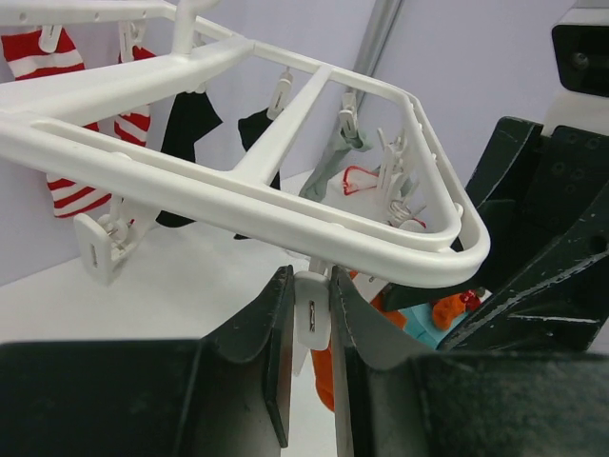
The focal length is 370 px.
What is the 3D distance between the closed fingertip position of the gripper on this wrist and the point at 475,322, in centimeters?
7.4

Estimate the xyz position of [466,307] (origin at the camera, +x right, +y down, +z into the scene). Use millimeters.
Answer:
(308, 154, 723)

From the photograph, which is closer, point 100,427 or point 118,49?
point 100,427

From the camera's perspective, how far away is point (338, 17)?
69.1 cm

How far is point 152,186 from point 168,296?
1.682 feet

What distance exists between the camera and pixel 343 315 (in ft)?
0.310

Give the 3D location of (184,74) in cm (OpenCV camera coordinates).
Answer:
(-7.8, -9.6, 22.9)

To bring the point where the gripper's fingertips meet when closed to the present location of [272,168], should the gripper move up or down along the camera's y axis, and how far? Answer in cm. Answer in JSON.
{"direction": "up", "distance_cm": 4.3}

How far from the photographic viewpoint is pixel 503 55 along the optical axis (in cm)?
67.7

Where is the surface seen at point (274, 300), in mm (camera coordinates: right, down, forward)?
(-10, 20, 106)

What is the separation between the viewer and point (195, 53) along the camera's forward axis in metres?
0.260

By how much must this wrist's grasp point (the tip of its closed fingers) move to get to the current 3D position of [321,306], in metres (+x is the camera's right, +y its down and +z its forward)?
(0.004, 0.011, -0.005)

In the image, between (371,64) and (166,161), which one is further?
(371,64)

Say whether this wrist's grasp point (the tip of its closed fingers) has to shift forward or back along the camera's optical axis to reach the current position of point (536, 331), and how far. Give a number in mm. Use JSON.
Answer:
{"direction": "forward", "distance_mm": 25}

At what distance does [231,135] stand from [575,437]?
698 millimetres

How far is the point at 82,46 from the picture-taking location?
380 millimetres

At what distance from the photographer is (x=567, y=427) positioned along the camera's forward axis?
0.099 ft

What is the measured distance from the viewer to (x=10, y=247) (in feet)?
1.625

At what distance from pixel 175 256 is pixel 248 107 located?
294 mm

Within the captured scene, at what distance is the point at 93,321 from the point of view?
0.518 meters

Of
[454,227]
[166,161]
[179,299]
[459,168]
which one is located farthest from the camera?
[459,168]

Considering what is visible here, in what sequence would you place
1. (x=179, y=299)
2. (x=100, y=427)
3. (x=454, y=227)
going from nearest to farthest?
1. (x=100, y=427)
2. (x=454, y=227)
3. (x=179, y=299)

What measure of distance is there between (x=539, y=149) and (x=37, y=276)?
0.636 m

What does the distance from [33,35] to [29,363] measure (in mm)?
385

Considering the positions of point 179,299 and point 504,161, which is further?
point 179,299

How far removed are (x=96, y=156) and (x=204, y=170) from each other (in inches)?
1.26

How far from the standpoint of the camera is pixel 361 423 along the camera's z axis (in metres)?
0.061
